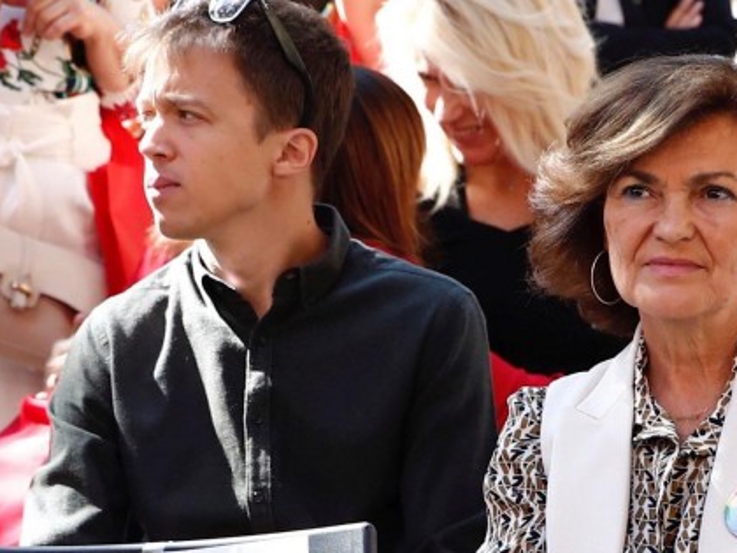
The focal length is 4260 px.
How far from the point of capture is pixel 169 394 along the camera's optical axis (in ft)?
22.2

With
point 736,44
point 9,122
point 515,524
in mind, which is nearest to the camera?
point 515,524

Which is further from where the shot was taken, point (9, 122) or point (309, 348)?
point (9, 122)

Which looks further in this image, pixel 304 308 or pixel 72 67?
pixel 72 67

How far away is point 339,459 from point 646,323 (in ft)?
2.49

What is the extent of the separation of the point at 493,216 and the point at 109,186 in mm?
874

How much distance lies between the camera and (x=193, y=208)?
684 cm

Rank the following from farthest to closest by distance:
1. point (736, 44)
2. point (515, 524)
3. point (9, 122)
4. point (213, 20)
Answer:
point (736, 44) → point (9, 122) → point (213, 20) → point (515, 524)

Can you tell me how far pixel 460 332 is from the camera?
22.1 feet

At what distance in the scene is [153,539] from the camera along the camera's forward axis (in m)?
6.77

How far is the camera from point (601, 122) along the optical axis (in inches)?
241

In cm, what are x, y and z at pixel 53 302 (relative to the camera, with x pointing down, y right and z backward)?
(5, -62, -843)

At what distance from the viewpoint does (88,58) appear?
8763 millimetres

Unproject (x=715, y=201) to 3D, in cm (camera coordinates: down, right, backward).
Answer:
(-11, 49, -598)

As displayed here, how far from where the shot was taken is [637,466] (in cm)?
579

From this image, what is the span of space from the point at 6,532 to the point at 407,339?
1.06 metres

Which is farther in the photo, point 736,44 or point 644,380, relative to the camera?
point 736,44

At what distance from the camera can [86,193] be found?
8.73 metres

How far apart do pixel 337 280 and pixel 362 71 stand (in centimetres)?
170

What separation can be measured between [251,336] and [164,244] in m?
1.63

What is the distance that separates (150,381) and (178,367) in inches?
2.0

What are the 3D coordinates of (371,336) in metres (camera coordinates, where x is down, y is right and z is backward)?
(0.09, 0.00, -6.74)

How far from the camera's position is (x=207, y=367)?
675 centimetres
